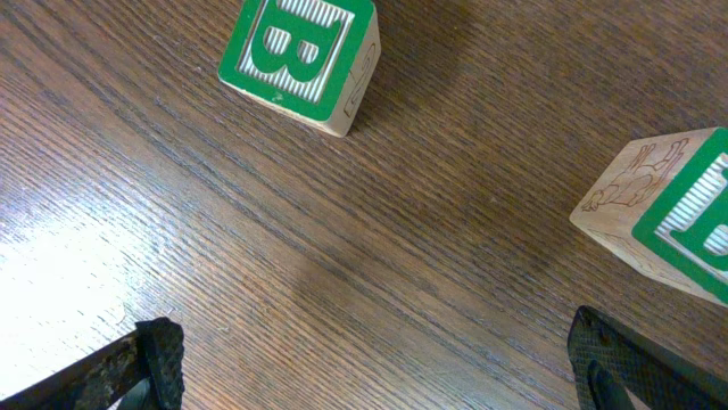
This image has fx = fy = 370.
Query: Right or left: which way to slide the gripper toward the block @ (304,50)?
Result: Left
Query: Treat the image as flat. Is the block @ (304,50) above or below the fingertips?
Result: Above
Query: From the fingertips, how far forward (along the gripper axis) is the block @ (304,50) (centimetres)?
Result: 2.9 centimetres
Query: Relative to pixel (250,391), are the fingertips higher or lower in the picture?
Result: Higher
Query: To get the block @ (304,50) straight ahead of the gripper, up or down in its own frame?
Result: Up
